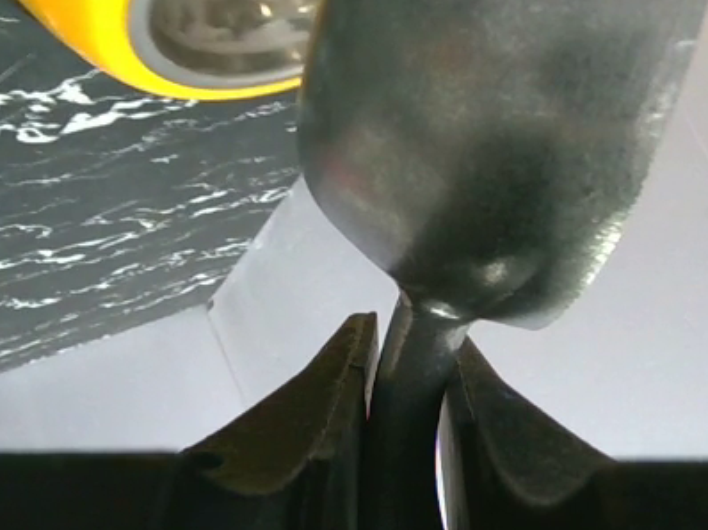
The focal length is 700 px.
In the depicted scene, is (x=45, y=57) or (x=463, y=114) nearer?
(x=463, y=114)

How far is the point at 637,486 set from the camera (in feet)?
0.106

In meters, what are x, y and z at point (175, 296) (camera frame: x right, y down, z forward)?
(-0.209, 0.036, 0.844)

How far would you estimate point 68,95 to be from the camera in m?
0.340

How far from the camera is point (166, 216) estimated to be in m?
0.563

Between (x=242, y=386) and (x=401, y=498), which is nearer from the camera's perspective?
(x=401, y=498)

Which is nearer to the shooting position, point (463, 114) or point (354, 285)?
point (463, 114)

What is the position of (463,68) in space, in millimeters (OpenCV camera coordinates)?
(14, -25, 87)

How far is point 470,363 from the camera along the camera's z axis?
110 mm

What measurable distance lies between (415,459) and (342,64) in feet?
0.190

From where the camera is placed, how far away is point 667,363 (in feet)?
1.099

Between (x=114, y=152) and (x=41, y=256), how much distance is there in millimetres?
160

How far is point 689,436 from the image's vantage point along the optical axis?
0.338m

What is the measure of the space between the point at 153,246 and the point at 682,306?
450 millimetres

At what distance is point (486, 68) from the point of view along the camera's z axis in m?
0.086

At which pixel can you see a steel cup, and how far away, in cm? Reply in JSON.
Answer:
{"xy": [198, 13], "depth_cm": 25.4}

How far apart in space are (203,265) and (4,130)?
0.418m

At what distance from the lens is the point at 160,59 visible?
0.837ft
